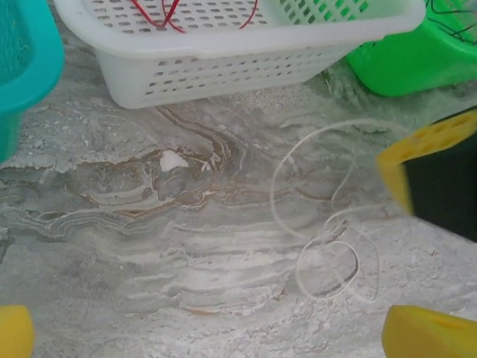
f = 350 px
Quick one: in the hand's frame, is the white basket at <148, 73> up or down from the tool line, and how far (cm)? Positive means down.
-4.5

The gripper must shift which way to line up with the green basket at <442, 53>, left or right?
right

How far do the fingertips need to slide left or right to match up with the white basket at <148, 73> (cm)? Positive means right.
-3.6

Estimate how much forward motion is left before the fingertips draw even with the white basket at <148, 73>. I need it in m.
0.157

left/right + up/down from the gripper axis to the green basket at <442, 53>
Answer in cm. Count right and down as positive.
18.5, -5.2

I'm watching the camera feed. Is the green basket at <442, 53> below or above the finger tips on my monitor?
above

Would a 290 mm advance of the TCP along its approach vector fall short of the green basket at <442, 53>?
no

